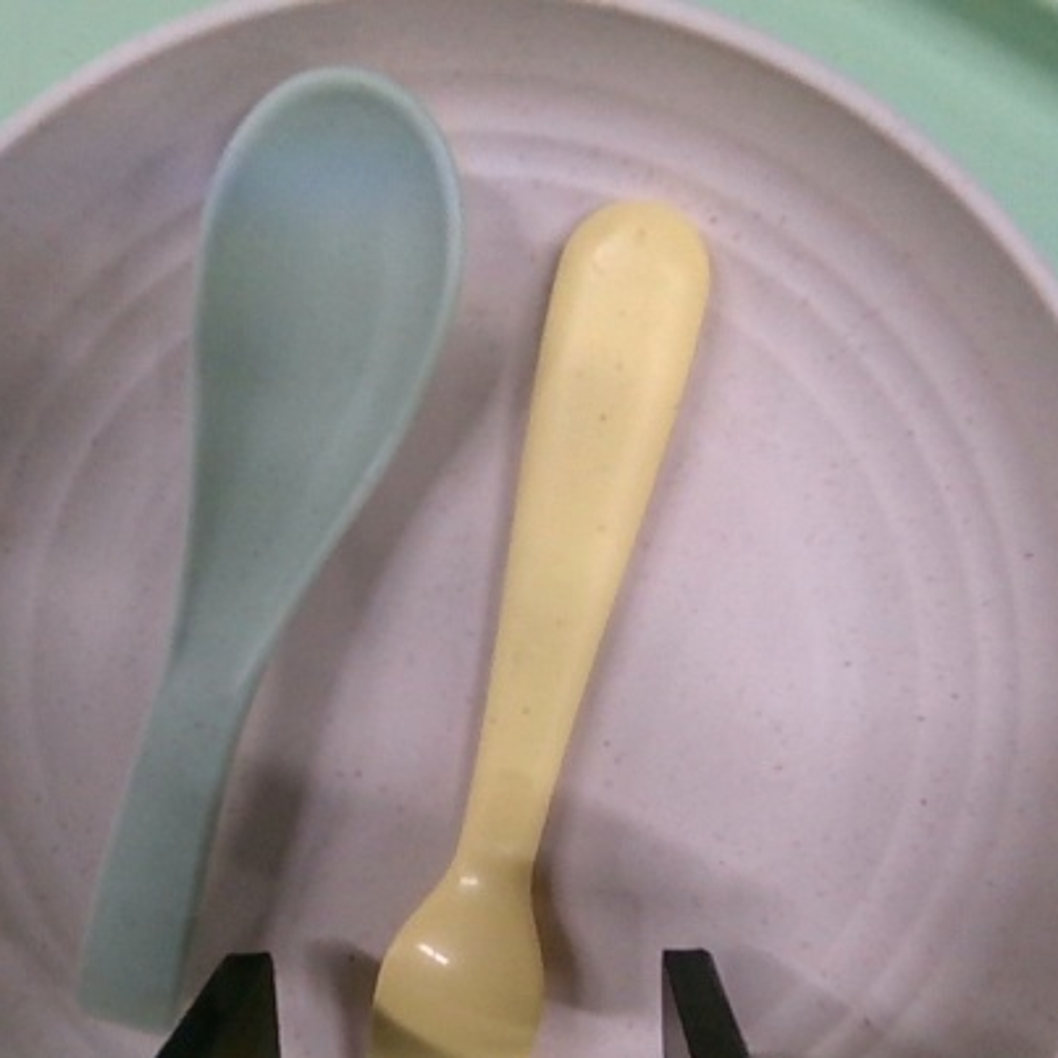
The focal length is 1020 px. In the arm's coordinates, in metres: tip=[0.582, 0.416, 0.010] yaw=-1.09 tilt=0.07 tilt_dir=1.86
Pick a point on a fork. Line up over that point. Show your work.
Fork: pixel (458, 998)
Going straight down, the gripper lands at: (470, 1004)
Offset right in the picture ≈ -0.002 m
Offset up in the picture ≈ 0.003 m
Picture right, in the arm's axes = (cos(yaw), sin(yaw)) = (cos(-1.09), sin(-1.09)) = (0.462, -0.887)
Picture up, in the arm's axes = (-sin(yaw), cos(yaw)) = (0.887, 0.462)
Move = offset right · picture right + offset up · picture up = -0.002 · (0.462, -0.887) + 0.003 · (0.887, 0.462) = (0.002, 0.003) m
Target = tip + move = (0.582, 0.416) + (0.002, 0.003) = (0.584, 0.419) m
Distance to move = √(0.002² + 0.003²) = 0.004 m
Lined up before the move (within 0.02 m)? 0.004 < 0.02, so yes
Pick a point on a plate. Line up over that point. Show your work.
Plate: pixel (872, 767)
Going straight down, the gripper lands at: (470, 1004)
Offset right in the picture ≈ 0.065 m
Offset up in the picture ≈ 0.037 m
Picture right, in the arm's axes = (cos(yaw), sin(yaw)) = (cos(-1.09), sin(-1.09)) = (0.462, -0.887)
Picture up, in the arm's axes = (-sin(yaw), cos(yaw)) = (0.887, 0.462)
Move = offset right · picture right + offset up · picture up = 0.065 · (0.462, -0.887) + 0.037 · (0.887, 0.462) = (0.063, -0.041) m
Target = tip + move = (0.582, 0.416) + (0.063, -0.041) = (0.645, 0.375) m
Distance to move = √(0.063² + (-0.041)²) = 0.075 m
Lined up before the move (within 0.02 m)? 0.075 ≥ 0.02, so no
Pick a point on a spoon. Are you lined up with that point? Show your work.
Spoon: pixel (329, 255)
Going straight down, the gripper lands at: (470, 1004)
Offset right in the picture ≈ -0.016 m
Offset up in the picture ≈ 0.114 m
Picture right, in the arm's axes = (cos(yaw), sin(yaw)) = (cos(-1.09), sin(-1.09)) = (0.462, -0.887)
Picture up, in the arm's axes = (-sin(yaw), cos(yaw)) = (0.887, 0.462)
Move = offset right · picture right + offset up · picture up = -0.016 · (0.462, -0.887) + 0.114 · (0.887, 0.462) = (0.094, 0.067) m
Target = tip + move = (0.582, 0.416) + (0.094, 0.067) = (0.676, 0.483) m
Distance to move = √(0.094² + 0.067²) = 0.115 m
Lined up (within 0.02 m)? 0.115 ≥ 0.02, so no
